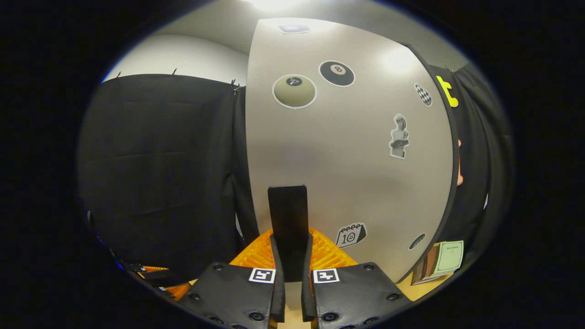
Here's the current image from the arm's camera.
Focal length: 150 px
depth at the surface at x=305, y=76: 146 millimeters.
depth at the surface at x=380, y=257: 160 millimeters.
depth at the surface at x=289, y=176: 149 millimeters.
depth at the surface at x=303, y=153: 148 millimeters.
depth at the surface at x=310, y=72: 144 millimeters.
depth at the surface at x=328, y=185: 149 millimeters.
